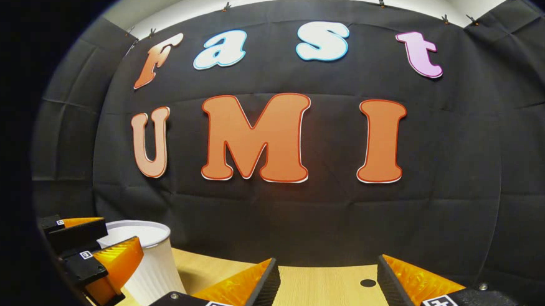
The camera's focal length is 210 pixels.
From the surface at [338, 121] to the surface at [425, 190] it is 356mm.
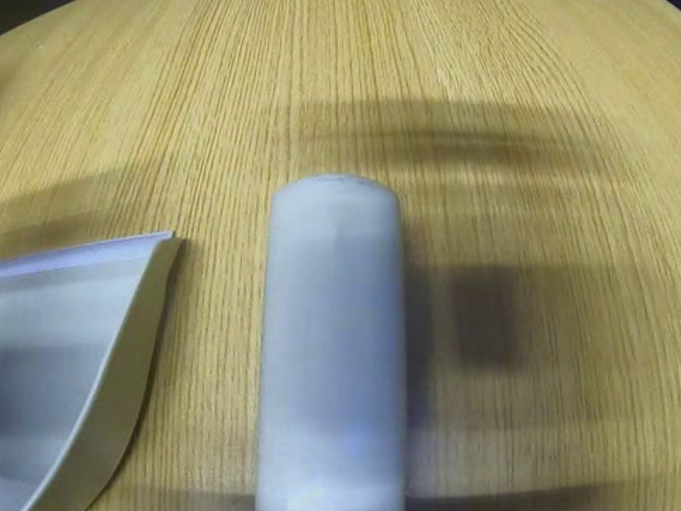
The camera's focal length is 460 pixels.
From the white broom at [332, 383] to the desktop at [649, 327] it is 130mm.
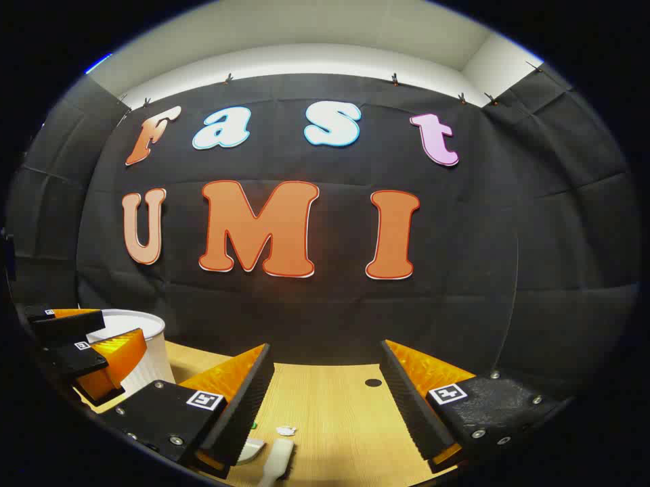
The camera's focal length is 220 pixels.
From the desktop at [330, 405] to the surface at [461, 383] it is 490mm.
